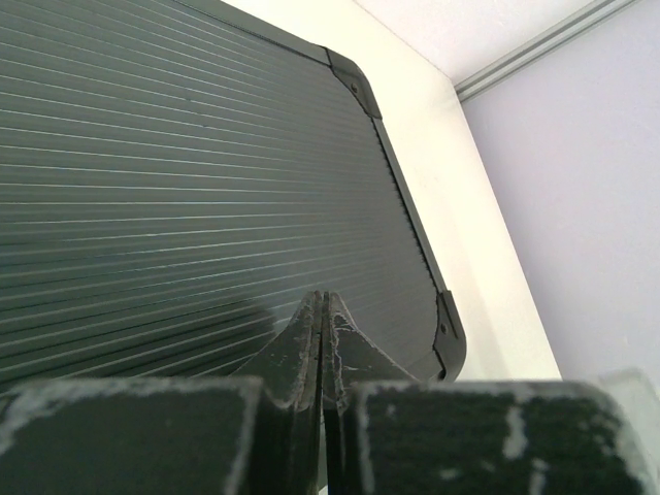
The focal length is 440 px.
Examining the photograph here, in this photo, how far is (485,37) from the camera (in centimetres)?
76.7

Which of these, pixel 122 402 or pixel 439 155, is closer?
pixel 122 402

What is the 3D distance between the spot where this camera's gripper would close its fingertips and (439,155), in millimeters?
532

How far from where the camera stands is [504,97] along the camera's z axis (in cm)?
85.3

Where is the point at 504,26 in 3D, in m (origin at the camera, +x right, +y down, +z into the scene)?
(0.297, -0.376, 0.752)

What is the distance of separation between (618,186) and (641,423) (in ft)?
2.401

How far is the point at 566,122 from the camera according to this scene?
0.787 meters

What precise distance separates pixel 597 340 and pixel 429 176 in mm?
442

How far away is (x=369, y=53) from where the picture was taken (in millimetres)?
569

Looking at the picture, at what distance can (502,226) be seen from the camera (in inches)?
30.00

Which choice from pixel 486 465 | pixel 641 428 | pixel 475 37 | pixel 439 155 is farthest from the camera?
pixel 475 37

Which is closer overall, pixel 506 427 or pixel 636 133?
pixel 506 427

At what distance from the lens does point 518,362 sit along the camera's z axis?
58.6cm

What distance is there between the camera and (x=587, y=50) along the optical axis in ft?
2.526

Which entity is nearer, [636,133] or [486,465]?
[486,465]

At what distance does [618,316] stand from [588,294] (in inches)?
2.15

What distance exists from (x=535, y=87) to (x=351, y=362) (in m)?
0.884

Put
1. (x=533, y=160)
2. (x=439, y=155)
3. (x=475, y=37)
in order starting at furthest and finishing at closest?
1. (x=533, y=160)
2. (x=475, y=37)
3. (x=439, y=155)

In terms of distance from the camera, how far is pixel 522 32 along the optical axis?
780mm

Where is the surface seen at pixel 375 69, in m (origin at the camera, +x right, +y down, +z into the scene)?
(0.058, -0.227, 0.565)

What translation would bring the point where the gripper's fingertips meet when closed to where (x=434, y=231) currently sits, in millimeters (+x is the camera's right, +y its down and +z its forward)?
(125, -37, 372)

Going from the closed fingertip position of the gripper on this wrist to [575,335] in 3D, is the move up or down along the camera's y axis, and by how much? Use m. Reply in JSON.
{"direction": "down", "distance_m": 0.134}

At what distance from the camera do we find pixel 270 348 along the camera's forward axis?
0.095 metres

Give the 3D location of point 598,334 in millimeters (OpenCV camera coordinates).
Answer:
(453, 147, 744)

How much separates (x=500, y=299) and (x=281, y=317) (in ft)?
1.740

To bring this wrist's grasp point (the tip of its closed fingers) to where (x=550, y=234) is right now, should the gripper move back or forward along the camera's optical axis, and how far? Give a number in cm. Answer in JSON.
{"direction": "forward", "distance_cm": 64.6}

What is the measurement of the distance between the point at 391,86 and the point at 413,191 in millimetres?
164
